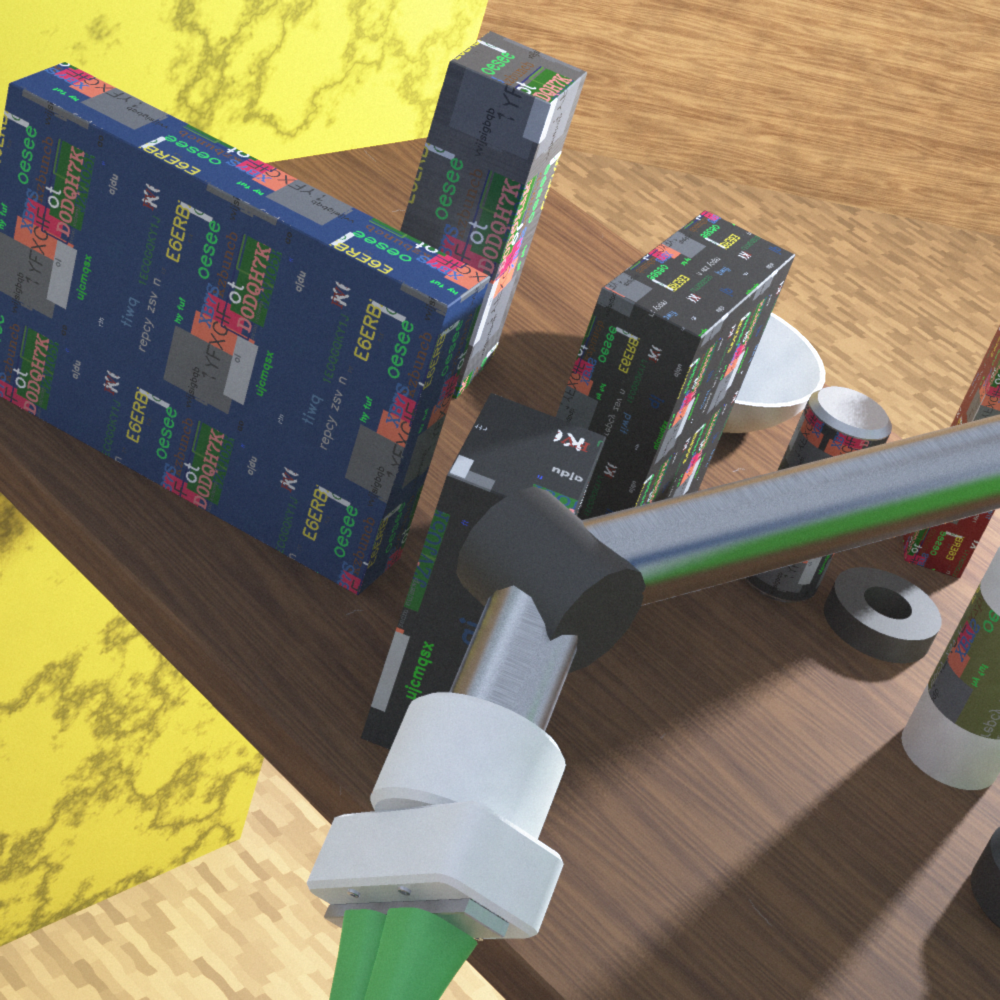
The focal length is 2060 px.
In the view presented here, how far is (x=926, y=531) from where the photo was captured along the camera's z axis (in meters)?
1.36

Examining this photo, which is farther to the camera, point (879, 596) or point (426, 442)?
point (879, 596)

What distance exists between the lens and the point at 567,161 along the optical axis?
3939 mm

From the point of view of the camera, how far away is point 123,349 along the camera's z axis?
1.18 metres

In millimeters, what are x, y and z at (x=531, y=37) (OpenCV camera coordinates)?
(59, -860, 3837)

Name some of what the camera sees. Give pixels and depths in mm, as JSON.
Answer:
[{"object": "box", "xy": [223, 324], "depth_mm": 1140}]

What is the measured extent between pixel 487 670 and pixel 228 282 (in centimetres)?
40.9

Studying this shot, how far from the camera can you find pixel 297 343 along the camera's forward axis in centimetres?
112.3

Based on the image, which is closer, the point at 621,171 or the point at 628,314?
the point at 628,314

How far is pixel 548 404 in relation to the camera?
1411mm

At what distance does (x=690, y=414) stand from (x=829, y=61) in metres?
2.95

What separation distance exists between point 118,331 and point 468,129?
0.870ft

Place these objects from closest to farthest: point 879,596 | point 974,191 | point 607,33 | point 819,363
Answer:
point 879,596, point 819,363, point 607,33, point 974,191

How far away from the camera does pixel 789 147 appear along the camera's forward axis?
405.2 centimetres

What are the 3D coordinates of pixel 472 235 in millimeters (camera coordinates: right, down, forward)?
(-18, -169, 1322)

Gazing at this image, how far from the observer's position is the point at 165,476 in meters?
1.20

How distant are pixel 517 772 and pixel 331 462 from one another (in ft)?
1.36

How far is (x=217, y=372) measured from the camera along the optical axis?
1.16 meters
